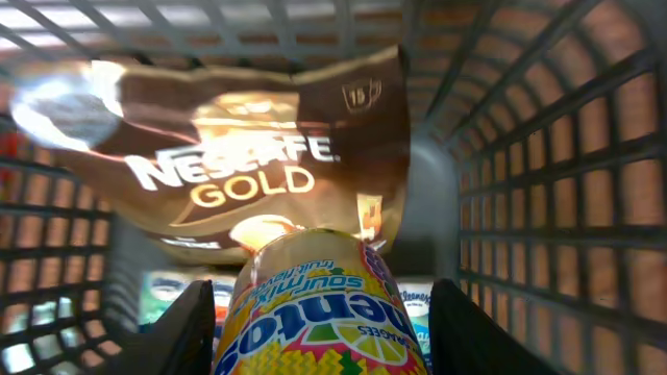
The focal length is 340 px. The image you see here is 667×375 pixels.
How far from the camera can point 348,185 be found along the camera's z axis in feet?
0.733

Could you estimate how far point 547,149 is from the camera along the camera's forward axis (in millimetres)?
188

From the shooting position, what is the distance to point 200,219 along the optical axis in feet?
0.781

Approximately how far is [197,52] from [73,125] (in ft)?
0.270

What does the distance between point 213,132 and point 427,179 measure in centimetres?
21.2

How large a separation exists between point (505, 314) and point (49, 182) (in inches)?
14.65

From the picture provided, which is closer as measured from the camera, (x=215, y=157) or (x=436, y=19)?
(x=436, y=19)

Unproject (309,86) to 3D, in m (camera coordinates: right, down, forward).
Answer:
(-0.012, -0.055, 0.189)

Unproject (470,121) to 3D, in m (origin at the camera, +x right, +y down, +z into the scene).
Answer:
(0.108, -0.050, 0.259)

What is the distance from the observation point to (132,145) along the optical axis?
19.9 cm

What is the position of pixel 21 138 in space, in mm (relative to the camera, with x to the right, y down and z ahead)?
(-241, -37, 261)

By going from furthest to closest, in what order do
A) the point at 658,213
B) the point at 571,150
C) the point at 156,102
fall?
the point at 156,102, the point at 571,150, the point at 658,213

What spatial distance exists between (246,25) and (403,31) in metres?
0.086

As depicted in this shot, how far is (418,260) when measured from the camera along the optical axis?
1.051ft

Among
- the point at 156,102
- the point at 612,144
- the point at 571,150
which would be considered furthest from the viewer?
the point at 156,102

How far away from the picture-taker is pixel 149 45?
19.4cm

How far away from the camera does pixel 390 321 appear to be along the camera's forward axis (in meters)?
0.077

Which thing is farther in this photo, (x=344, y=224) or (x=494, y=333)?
(x=344, y=224)

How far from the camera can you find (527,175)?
20.7 cm

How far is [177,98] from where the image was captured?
193 millimetres

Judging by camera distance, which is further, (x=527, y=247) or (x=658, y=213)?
(x=527, y=247)

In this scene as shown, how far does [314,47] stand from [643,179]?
0.168 metres

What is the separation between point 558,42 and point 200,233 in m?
0.245
